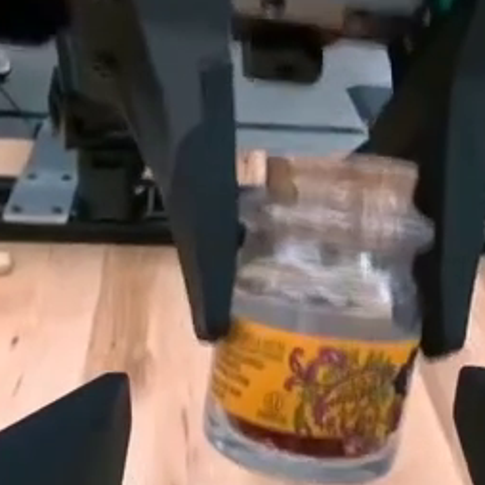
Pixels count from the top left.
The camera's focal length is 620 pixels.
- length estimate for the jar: 6 centimetres
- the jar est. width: 4 centimetres
